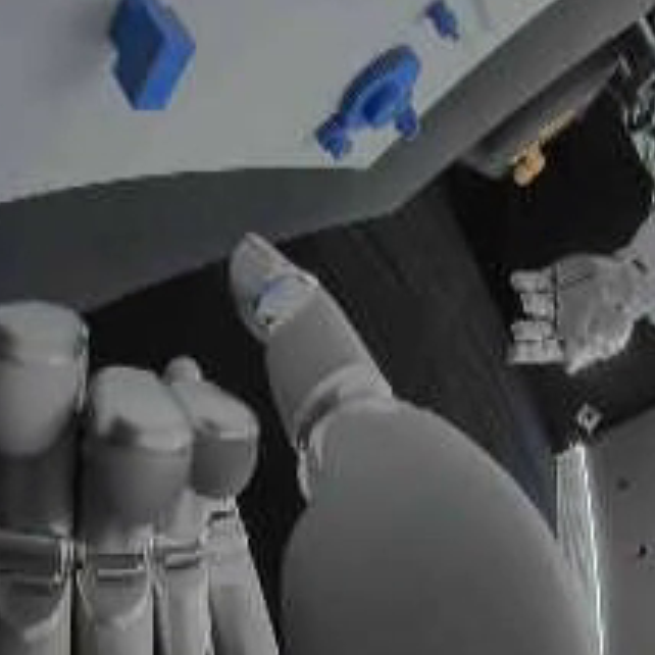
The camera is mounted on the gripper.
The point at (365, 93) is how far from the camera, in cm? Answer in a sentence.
The distance between the lens and the point at (365, 93) is 24.8 cm.
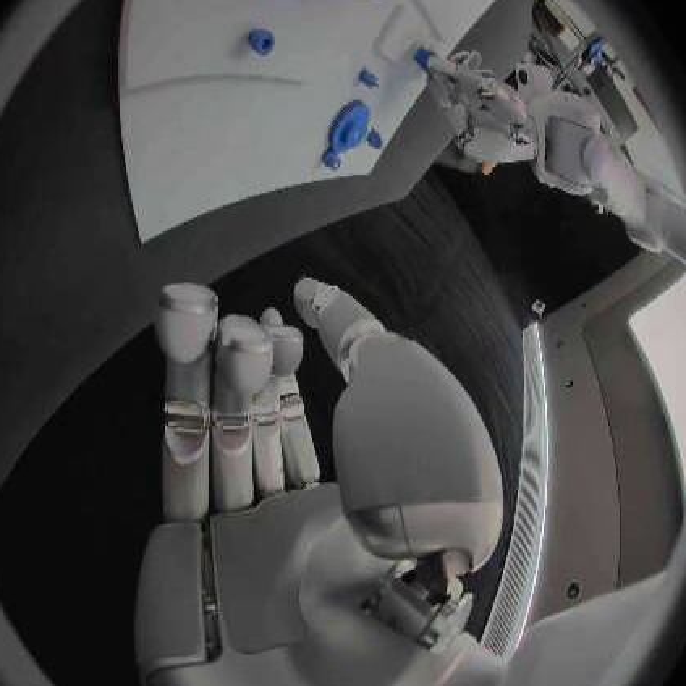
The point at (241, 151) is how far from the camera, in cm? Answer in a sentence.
The distance between the lens and the point at (241, 151) is 15.3 cm.
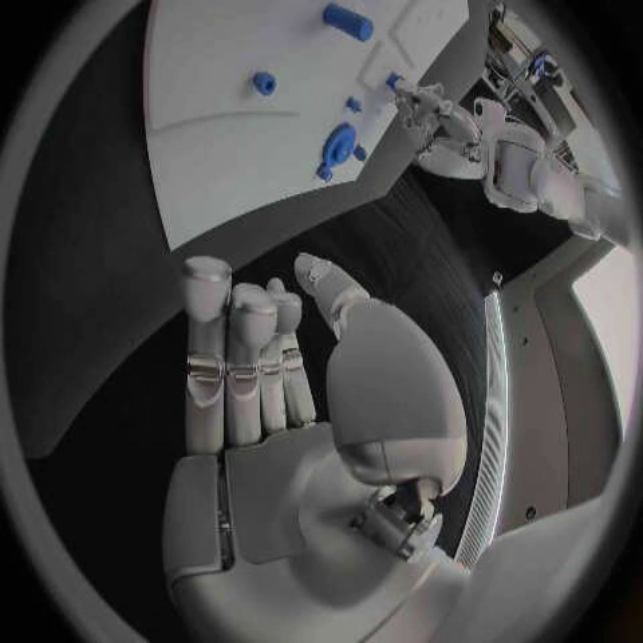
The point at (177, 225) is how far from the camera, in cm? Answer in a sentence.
The distance between the lens and the point at (177, 225) is 13.5 cm.
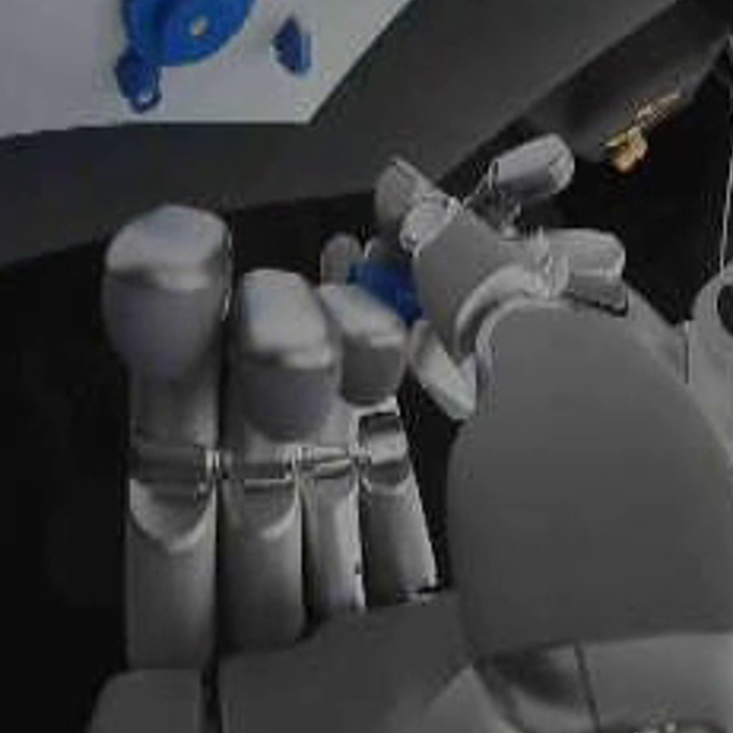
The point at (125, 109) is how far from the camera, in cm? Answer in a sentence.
The distance between the lens and the point at (125, 109) is 19.8 cm.
